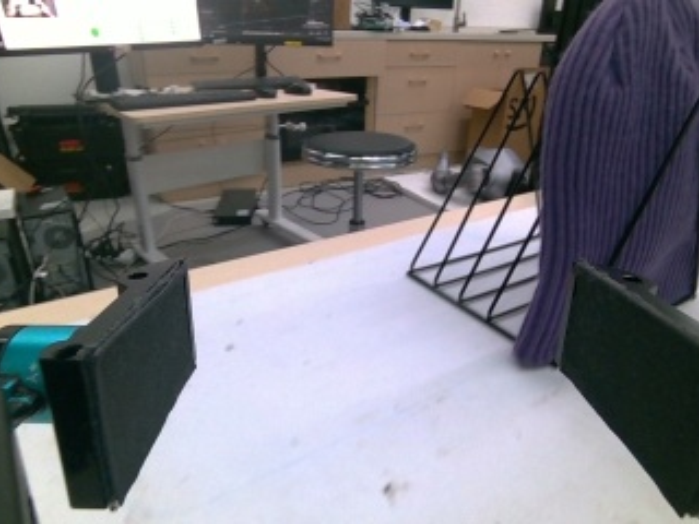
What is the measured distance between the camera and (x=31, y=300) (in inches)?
53.00

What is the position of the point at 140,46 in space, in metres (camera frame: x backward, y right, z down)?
(-1.491, -0.672, -0.693)

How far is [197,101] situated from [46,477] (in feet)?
4.542

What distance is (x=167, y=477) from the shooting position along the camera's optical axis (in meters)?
0.238

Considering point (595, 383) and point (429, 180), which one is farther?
point (429, 180)

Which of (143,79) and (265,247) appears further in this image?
(143,79)

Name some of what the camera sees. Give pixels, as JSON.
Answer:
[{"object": "black wire rack", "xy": [479, 267]}]

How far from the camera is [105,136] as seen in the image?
2.351 meters

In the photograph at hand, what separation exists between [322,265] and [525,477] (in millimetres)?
265

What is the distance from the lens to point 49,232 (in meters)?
1.433

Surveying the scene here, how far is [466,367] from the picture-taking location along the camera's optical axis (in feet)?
1.066

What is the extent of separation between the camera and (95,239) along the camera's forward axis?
6.371 feet

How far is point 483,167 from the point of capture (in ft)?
8.019

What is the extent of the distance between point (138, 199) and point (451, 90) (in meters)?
2.179

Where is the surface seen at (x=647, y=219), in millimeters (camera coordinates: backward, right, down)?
(-321, 198, -28)

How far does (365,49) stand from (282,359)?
265.3 cm

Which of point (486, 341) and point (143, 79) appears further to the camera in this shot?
point (143, 79)

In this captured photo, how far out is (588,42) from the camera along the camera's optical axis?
0.281m
